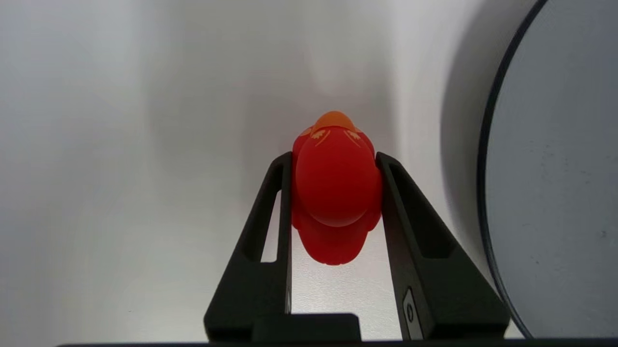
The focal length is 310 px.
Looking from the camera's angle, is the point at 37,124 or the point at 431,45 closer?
the point at 37,124

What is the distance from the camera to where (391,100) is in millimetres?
150

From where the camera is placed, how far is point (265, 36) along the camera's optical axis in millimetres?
140

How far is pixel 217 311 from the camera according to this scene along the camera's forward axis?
2.51 inches

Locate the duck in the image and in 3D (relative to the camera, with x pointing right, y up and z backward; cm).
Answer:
(336, 192), at (0.7, -0.5, -9.9)

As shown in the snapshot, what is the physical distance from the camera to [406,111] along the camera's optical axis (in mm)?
151

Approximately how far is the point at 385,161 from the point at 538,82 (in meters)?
0.09

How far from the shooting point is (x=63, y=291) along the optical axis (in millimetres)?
131

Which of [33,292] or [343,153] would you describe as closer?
[343,153]

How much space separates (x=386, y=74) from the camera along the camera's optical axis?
0.15 m

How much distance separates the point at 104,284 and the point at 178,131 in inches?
2.90

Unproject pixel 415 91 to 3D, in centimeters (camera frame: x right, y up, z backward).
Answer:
(5.0, 4.2, -15.1)

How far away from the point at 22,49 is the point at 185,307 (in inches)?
4.98

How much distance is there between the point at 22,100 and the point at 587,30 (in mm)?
251

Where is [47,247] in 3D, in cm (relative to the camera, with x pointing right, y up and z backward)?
(-11.2, -3.0, -12.9)

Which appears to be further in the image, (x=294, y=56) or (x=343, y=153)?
(x=294, y=56)

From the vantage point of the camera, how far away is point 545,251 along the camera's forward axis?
15.5 centimetres

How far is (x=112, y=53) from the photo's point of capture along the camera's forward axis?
130 mm
